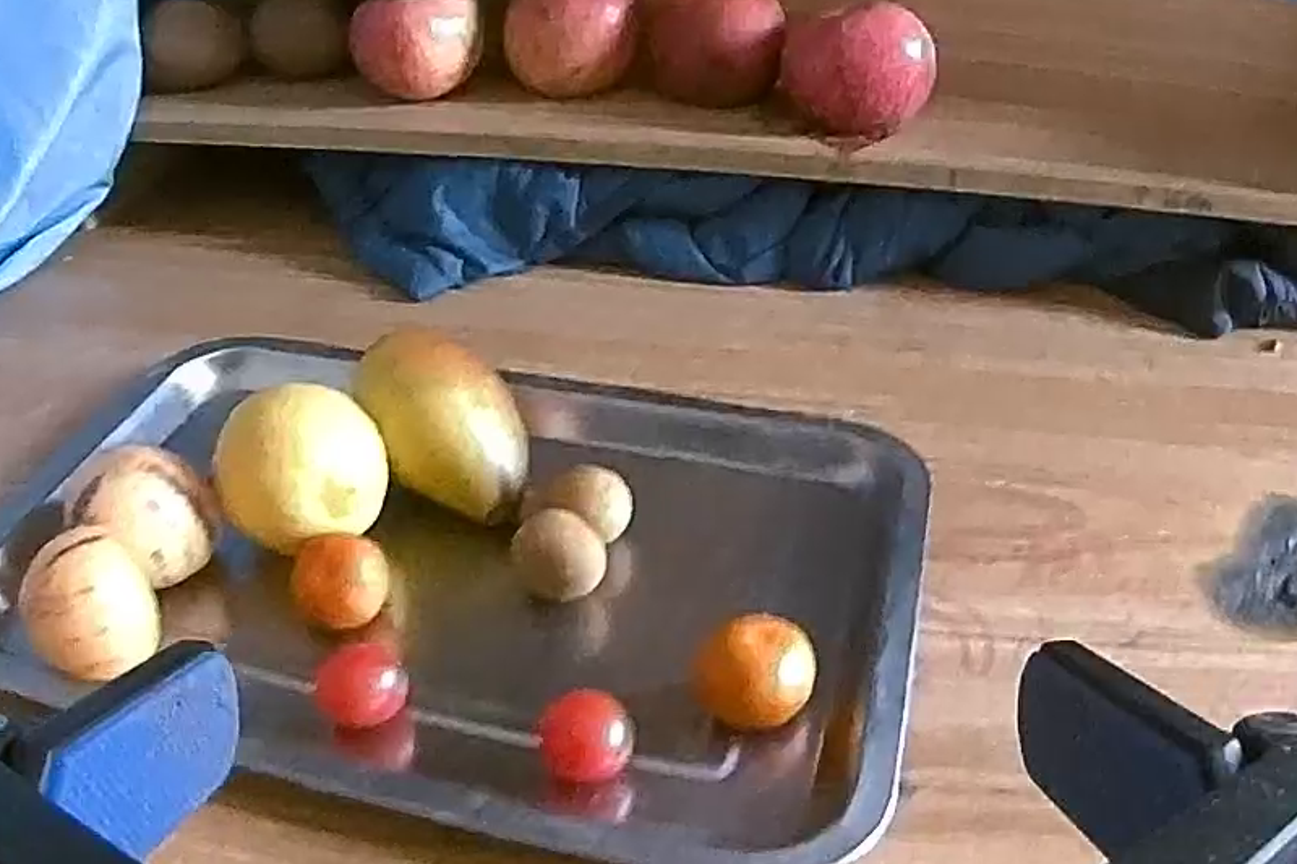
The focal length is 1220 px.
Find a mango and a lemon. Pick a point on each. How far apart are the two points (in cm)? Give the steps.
Mango: pixel (441, 422), depth ≈ 39.8 cm
Lemon: pixel (300, 466), depth ≈ 36.6 cm
Gap in the image plane ≈ 4.2 cm
Depth gap = 39.8 − 36.6 = 3.2 cm
Straight-line distance = √(gap in the image plane² + depth gap²) = √(4.2² + 3.2²) = 5.3 cm
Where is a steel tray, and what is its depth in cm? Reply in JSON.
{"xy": [822, 540], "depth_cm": 40.3}
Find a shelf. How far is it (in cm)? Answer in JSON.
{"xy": [1179, 119], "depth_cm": 55.6}
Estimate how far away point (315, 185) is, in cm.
66.0
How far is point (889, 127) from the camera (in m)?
0.532
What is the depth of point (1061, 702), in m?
0.113
